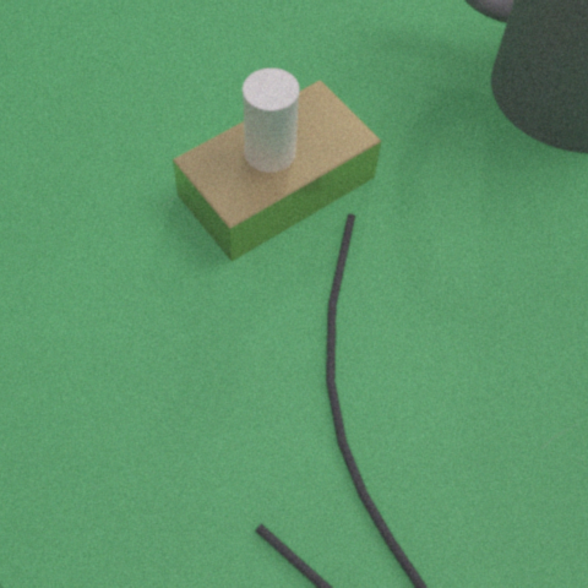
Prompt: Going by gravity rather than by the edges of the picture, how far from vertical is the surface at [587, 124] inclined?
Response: About 0°

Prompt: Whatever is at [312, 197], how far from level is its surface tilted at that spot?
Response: About 90°

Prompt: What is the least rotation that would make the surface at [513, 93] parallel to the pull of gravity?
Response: About 0°

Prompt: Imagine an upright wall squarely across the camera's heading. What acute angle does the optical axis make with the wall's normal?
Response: About 60°

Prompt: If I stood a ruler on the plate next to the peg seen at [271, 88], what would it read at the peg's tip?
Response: About 0.033 meters

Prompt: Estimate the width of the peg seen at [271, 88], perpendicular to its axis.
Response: About 0.019 meters

